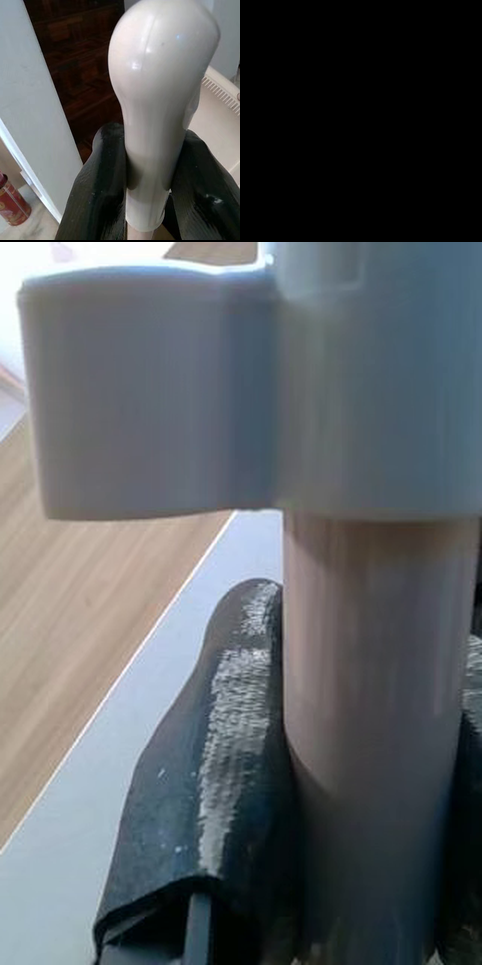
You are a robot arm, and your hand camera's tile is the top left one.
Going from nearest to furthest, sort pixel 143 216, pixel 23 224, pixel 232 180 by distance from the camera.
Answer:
pixel 232 180 < pixel 143 216 < pixel 23 224

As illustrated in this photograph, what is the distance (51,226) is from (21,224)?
14.4cm

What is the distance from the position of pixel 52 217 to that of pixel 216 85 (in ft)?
2.938

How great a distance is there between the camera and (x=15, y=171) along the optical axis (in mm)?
1067

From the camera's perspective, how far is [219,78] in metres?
0.407

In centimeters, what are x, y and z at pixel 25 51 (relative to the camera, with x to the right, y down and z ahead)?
(-20.7, -15.1, 46.2)

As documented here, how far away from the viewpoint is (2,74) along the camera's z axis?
447 millimetres

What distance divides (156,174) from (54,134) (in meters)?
0.556

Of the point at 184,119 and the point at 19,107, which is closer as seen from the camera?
the point at 184,119

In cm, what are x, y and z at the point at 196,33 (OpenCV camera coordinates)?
(2.2, -2.5, 5.7)

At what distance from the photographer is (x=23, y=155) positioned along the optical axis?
55.2cm

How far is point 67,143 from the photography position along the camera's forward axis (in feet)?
2.099

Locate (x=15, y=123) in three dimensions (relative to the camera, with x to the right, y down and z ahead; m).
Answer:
(-0.251, 0.009, 0.507)

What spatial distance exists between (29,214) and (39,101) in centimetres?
68.5

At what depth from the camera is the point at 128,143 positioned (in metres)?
0.071

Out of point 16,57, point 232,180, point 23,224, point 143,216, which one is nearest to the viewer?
point 232,180

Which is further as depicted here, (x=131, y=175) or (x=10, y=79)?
(x=10, y=79)

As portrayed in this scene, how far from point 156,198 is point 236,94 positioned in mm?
388

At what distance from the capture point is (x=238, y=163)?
453 mm

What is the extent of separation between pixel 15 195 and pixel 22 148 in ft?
1.564

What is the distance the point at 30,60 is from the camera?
18.74 inches

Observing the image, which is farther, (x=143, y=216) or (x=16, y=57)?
(x=16, y=57)

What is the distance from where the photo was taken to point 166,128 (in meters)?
0.061
